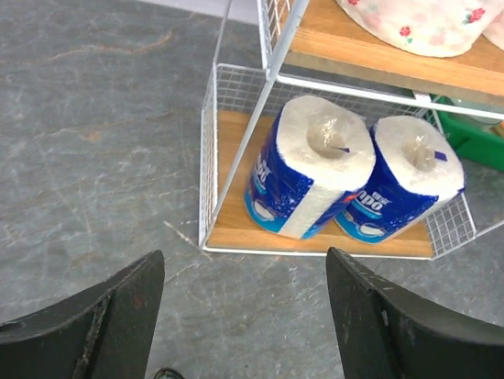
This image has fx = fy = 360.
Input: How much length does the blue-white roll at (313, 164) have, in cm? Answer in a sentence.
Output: Tip to tip, the blue-white roll at (313, 164) measures about 14.3cm.
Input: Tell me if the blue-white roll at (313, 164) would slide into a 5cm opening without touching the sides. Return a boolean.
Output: False
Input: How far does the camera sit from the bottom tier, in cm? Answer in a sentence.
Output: The distance between the camera and the bottom tier comes out to 39.5cm.
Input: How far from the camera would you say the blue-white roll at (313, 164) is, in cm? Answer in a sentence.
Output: Relative to the camera, the blue-white roll at (313, 164) sits at a depth of 31.6cm.
